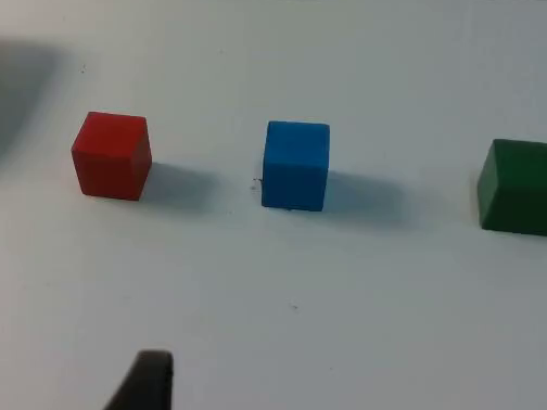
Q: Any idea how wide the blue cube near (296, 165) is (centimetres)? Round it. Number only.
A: 5
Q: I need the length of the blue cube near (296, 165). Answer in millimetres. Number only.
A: 69
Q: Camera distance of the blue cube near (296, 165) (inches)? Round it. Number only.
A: 19
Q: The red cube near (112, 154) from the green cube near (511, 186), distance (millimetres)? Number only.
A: 292
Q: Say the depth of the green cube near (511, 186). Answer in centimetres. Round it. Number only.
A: 47
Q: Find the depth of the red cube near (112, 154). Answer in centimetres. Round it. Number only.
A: 51
